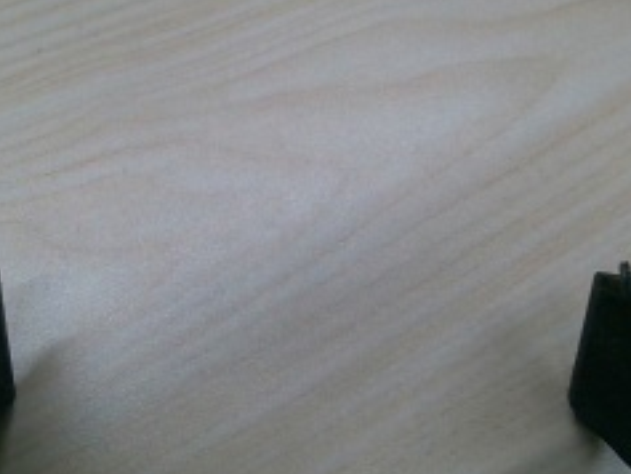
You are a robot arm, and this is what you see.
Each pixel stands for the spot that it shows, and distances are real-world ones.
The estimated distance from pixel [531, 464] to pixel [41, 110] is 11.5 cm.
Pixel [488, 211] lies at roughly 11.8 cm from the camera.
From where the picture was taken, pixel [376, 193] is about 11.7 cm away.
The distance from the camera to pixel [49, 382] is 9.2 cm.
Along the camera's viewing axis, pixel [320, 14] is 14.1 cm out.
